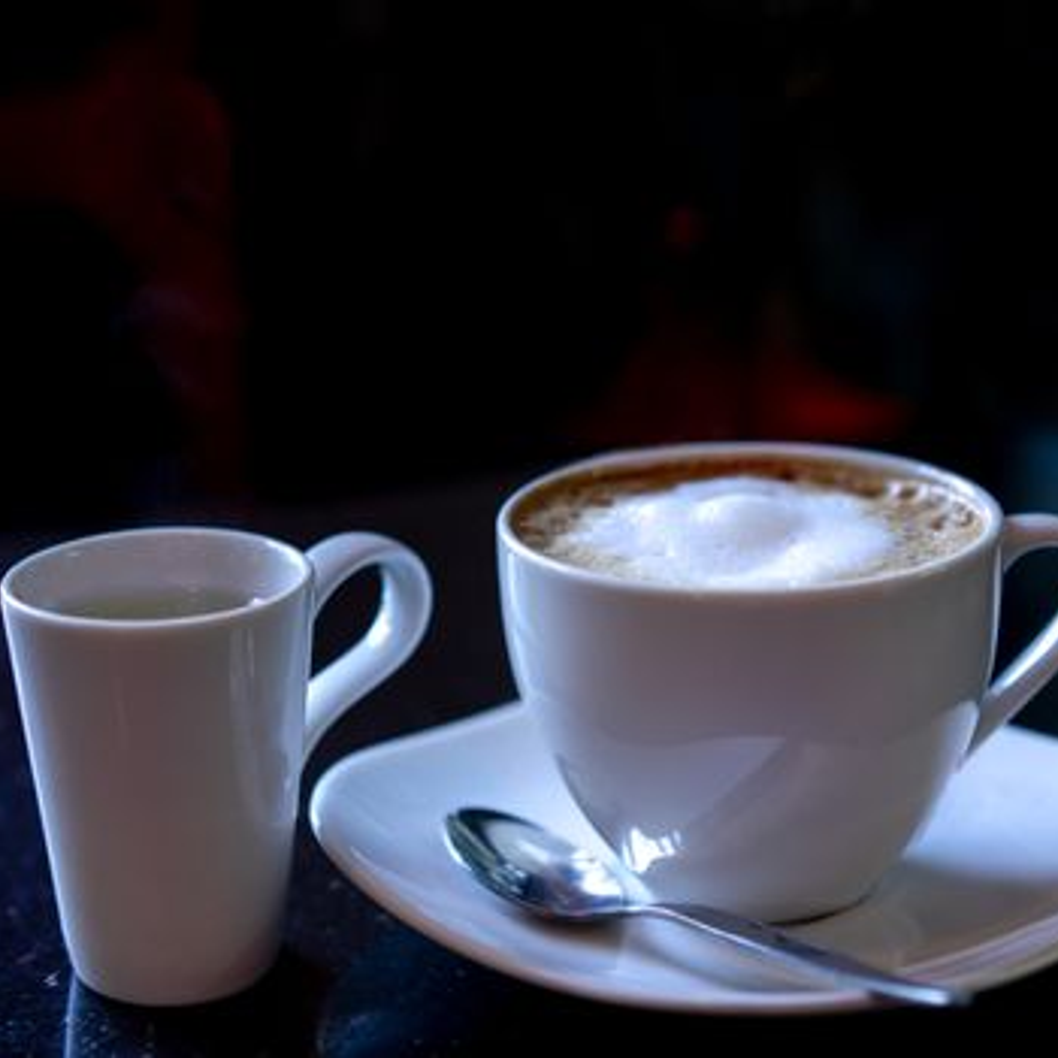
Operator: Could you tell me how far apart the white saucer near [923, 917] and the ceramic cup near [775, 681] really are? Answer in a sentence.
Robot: The real-world distance between the white saucer near [923, 917] and the ceramic cup near [775, 681] is approximately 0.063 m.
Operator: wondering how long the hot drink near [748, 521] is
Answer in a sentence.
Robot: In real life, the hot drink near [748, 521] is about 0.091 m long.
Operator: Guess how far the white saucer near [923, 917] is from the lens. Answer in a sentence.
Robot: The depth of the white saucer near [923, 917] is 0.484 m.
